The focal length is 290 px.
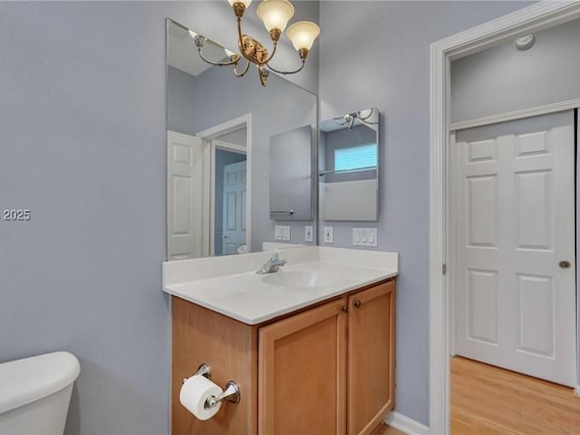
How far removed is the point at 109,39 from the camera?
1.08 metres

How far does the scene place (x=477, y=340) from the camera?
8.15 feet

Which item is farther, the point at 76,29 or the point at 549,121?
the point at 549,121

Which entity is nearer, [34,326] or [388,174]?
[34,326]

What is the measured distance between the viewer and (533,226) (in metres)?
2.23

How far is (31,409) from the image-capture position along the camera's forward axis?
0.75 m

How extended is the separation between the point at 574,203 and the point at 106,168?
112 inches

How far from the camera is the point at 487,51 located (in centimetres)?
242

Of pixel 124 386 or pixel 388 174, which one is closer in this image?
pixel 124 386

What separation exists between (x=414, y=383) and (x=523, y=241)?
1468 mm

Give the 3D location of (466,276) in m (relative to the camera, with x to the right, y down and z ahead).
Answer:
(1.50, 0.50, 2.53)

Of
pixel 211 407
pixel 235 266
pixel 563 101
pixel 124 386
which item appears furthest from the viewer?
pixel 563 101

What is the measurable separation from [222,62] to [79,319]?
132cm

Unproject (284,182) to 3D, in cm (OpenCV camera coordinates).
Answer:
(-4, -22, 184)

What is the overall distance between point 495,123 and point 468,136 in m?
0.21

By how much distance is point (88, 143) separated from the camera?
3.37 feet

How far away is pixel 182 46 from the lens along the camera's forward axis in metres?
1.30

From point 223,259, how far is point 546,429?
6.76ft

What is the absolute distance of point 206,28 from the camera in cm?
140

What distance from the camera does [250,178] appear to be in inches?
63.8

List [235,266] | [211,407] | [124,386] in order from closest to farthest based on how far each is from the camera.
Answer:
[211,407]
[124,386]
[235,266]

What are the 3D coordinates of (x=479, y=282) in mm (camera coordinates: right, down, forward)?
(1570, 541, 2474)

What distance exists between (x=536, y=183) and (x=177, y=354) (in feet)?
8.69
